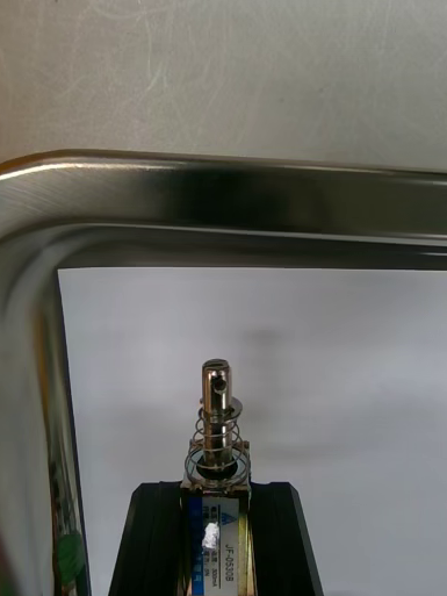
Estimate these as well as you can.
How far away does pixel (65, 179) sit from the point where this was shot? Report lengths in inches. 2.7 inches.
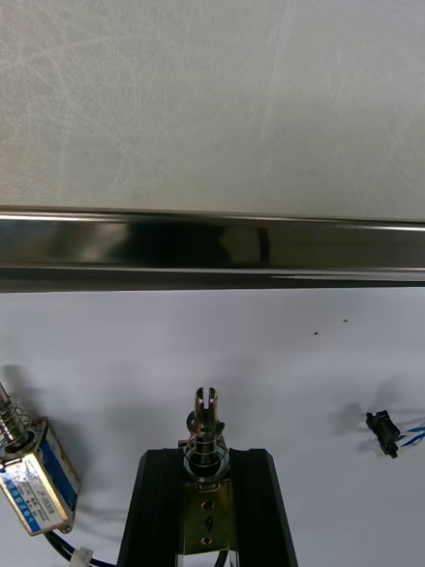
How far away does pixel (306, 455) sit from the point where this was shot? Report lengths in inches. 5.5 inches.
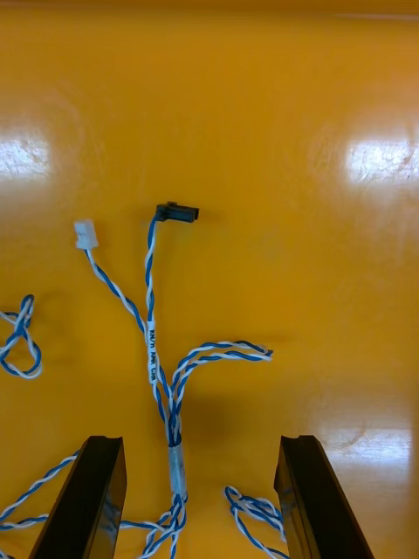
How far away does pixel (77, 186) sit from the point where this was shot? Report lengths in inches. 4.2 inches.
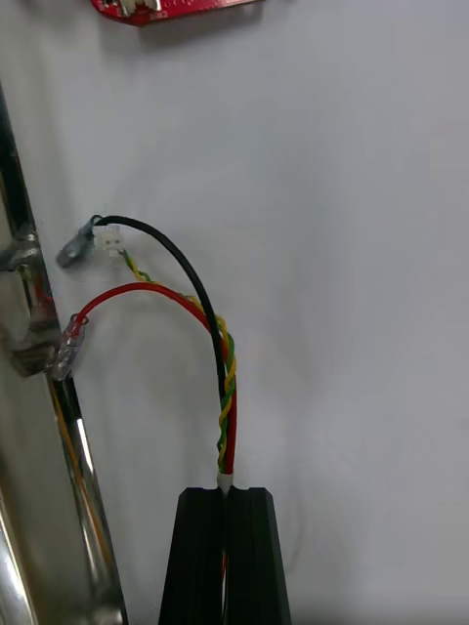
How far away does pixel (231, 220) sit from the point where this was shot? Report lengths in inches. 4.2 inches.
